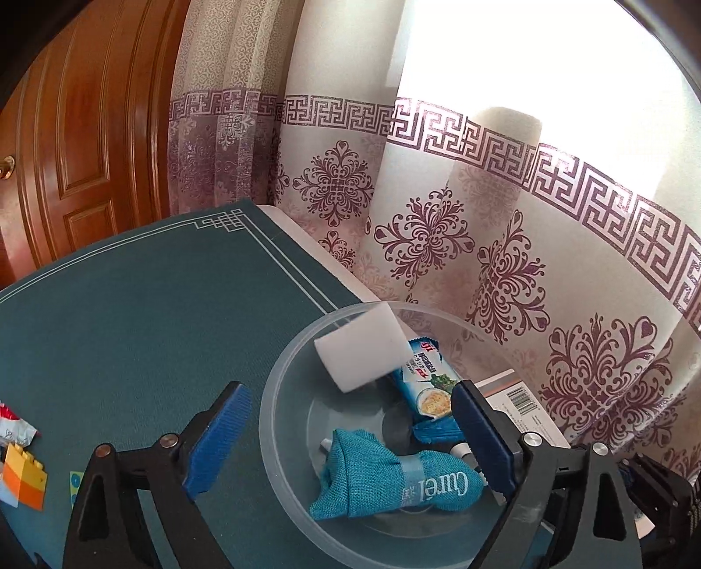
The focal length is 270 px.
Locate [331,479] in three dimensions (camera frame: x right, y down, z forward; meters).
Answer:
(-0.011, 0.093, 0.124)

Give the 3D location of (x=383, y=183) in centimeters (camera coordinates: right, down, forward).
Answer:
(3.0, -11.7, 23.6)

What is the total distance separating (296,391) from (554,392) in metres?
0.204

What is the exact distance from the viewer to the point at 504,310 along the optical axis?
0.712ft

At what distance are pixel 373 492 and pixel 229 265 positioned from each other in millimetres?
263

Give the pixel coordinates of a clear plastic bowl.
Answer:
(281, 394)

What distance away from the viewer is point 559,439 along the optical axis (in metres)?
0.129

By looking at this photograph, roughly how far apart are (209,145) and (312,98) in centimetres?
19.9

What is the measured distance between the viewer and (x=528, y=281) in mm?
192

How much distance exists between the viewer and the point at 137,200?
0.575 meters

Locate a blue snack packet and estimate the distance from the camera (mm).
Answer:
[432,390], 173 mm

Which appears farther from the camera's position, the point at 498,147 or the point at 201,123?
the point at 201,123

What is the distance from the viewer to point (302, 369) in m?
0.179

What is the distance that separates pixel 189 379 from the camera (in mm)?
172

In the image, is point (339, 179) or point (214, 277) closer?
point (214, 277)

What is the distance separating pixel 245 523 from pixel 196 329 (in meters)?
0.161

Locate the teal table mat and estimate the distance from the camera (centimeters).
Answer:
[132,307], 20.2 centimeters

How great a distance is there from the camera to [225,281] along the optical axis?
0.259m

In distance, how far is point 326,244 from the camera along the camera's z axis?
1.437 feet

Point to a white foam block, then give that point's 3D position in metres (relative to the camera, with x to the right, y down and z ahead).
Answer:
(359, 350), at (0.005, 0.029, 0.175)

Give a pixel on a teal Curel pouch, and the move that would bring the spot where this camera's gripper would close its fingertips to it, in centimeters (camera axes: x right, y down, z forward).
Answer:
[373, 482], offset (1.1, 5.1, -1.9)

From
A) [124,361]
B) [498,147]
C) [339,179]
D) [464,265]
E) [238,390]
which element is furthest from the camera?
[339,179]
